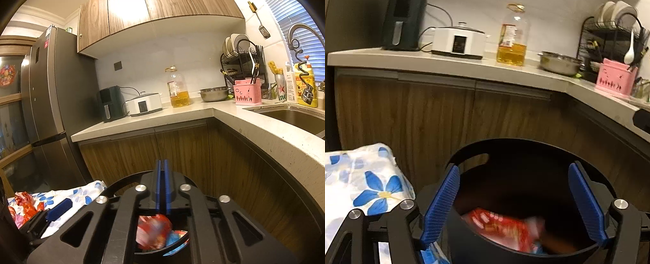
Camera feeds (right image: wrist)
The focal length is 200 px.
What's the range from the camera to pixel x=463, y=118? Depth: 0.722m.
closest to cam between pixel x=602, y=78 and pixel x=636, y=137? Pixel x=636, y=137, it seems.
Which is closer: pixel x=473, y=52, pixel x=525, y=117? Pixel x=525, y=117 is closer to the camera.
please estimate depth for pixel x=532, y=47 Around 1.148m.
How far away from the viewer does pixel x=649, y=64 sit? 0.760m.
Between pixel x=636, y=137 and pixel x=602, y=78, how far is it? ~0.403m
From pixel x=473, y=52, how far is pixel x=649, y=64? My estimate is 0.968m.
